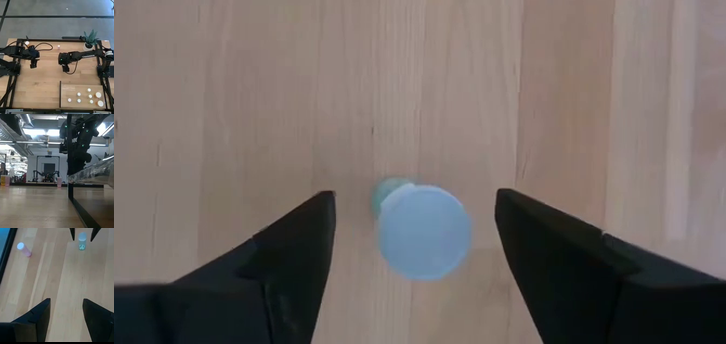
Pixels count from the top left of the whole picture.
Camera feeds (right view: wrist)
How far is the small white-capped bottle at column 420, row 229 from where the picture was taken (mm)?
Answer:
98 millimetres
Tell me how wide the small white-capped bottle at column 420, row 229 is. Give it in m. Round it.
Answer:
0.03 metres
